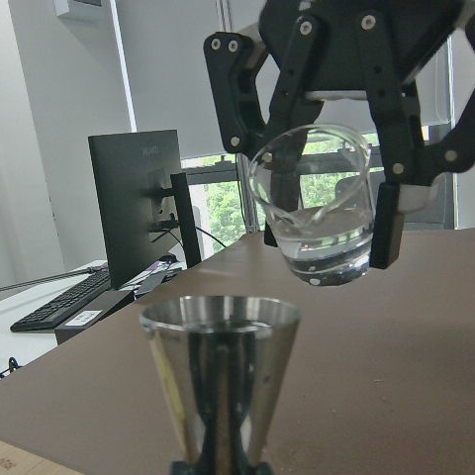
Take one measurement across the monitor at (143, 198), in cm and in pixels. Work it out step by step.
True size ≈ 31.3 cm
Endpoints: (132, 133), (154, 261)
Apparent size = √((154 - 132)² + (261 - 133)²) = 130 px
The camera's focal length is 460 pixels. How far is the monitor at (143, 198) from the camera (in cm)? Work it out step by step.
Distance from the camera = focal length × true size / apparent size = 460 × 31.3 / 130 = 110.8 cm
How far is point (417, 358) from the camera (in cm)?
57.9
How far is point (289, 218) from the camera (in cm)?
19.1
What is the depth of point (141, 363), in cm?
68.3
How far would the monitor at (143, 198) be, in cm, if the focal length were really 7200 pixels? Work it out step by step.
Distance from the camera = focal length × true size / apparent size = 7200 × 31.3 / 130 = 1733.5 cm
